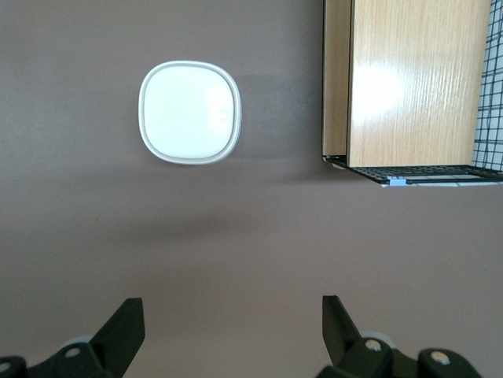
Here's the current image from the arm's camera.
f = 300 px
[INFO] shift to point the gripper at the lid seen at x=190, y=112: left by 7.4 cm / up by 12.1 cm
[INFO] end effector to the lid seen at x=190, y=112 axial: 24.8 cm
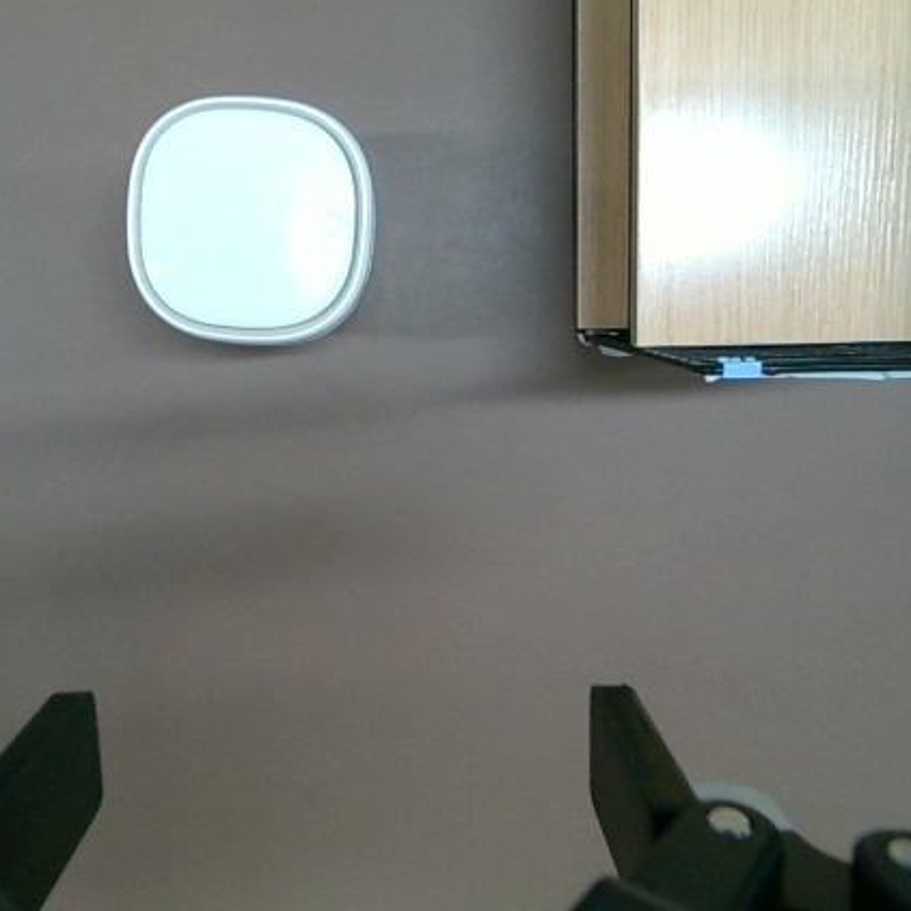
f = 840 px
[INFO] shift to point the gripper at the trash can seen at x=249, y=221: left by 7.4 cm / up by 10.8 cm
[INFO] end effector to the trash can seen at x=249, y=221 axial: 30.3 cm
